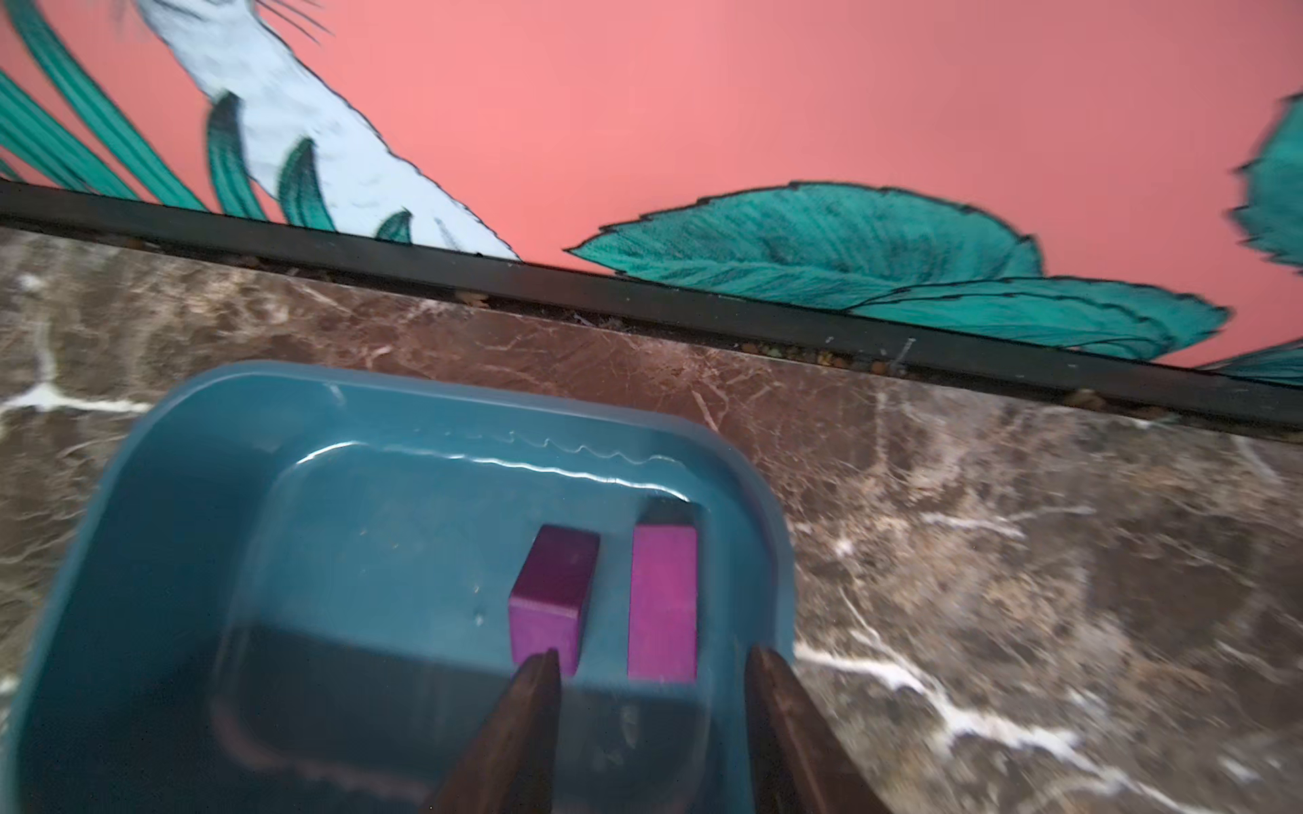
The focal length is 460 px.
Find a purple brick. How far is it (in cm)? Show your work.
Location: (550, 595)
Opposite edges: (511, 591), (585, 605)
Size in the image = √((585 - 511)² + (605 - 591)²) = 75 px
Real size ≈ 3.0 cm
Depth = focal length × real size / size in the image = 460 × 3.0 / 75 = 18.4 cm
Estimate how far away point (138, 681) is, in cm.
17.1
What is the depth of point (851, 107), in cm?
16.2
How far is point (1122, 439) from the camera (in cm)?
22.8
